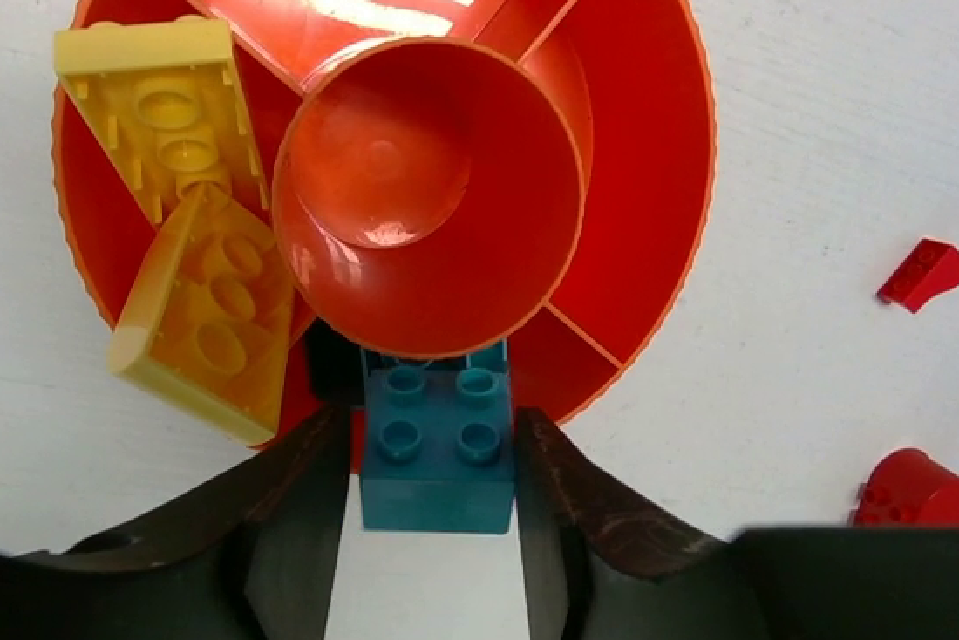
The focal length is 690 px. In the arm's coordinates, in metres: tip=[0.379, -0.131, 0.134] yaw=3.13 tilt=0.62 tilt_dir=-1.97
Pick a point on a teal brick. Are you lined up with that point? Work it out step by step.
Teal brick: at (438, 449)
Spot straight below the gripper: (431, 418)
Error right in the picture ≈ 0.000 m
Error up in the picture ≈ -0.005 m
Picture right, in the arm's axes = (cos(yaw), sin(yaw)) = (cos(3.13), sin(3.13)) = (-1.000, 0.012)
Picture up, in the arm's axes = (-sin(yaw), cos(yaw)) = (-0.012, -1.000)
Move = error right · picture right + error up · picture up = 0.000 · (-1.000, 0.012) + (-0.005) · (-0.012, -1.000) = (0.000, 0.005) m
Target = tip + move = (0.379, -0.131) + (0.000, 0.005) = (0.379, -0.126) m
Distance to move = √(0.000² + 0.005²) = 0.005 m
Lined up (within 0.02 m)? 0.005 < 0.02, so yes
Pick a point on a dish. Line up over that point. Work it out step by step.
Dish: at (652, 126)
Spot straight below the gripper: (431, 418)
Error right in the picture ≈ 0.069 m
Error up in the picture ≈ 0.060 m
Picture right, in the arm's axes = (cos(yaw), sin(yaw)) = (cos(3.13), sin(3.13)) = (-1.000, 0.012)
Picture up, in the arm's axes = (-sin(yaw), cos(yaw)) = (-0.012, -1.000)
Move = error right · picture right + error up · picture up = 0.069 · (-1.000, 0.012) + 0.060 · (-0.012, -1.000) = (-0.070, -0.059) m
Target = tip + move = (0.379, -0.131) + (-0.070, -0.059) = (0.309, -0.190) m
Distance to move = √((-0.070)² + (-0.059)²) = 0.092 m
Lined up already (within 0.02 m)? 0.092 ≥ 0.02, so no
